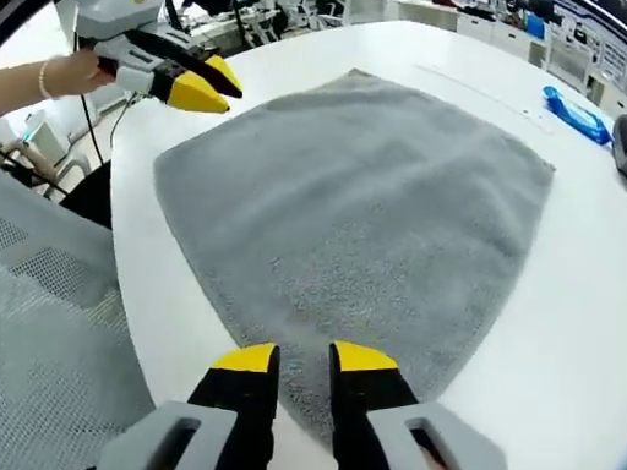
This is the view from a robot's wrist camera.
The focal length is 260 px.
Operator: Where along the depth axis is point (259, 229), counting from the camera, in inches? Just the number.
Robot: 7.8
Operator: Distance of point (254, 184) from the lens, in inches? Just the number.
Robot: 9.0
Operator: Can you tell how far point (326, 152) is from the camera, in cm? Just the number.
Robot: 24.4
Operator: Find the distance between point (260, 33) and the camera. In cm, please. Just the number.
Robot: 170.6
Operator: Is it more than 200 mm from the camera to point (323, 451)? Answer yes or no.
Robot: no
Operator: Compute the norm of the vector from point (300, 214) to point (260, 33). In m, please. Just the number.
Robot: 2.325
